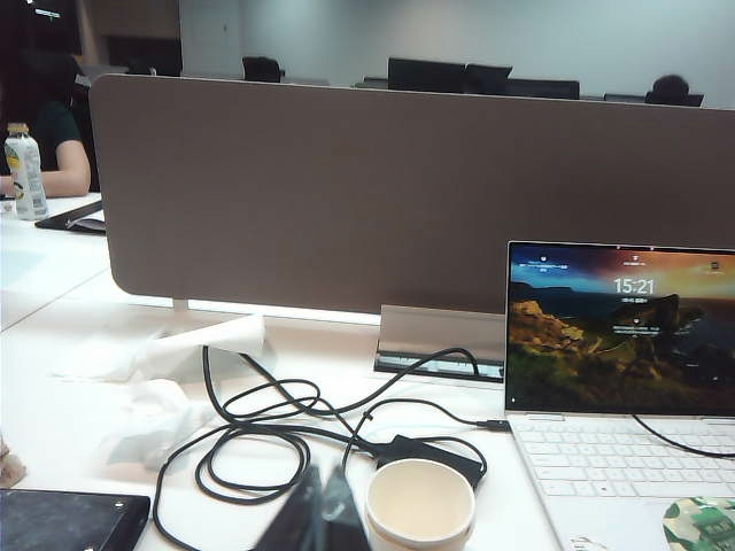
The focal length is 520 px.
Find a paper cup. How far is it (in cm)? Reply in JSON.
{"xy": [419, 505], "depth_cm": 36.9}
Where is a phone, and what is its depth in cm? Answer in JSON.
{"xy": [68, 521], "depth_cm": 39.8}
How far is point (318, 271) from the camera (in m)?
0.772
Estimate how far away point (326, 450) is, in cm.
52.8
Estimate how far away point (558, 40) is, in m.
3.681
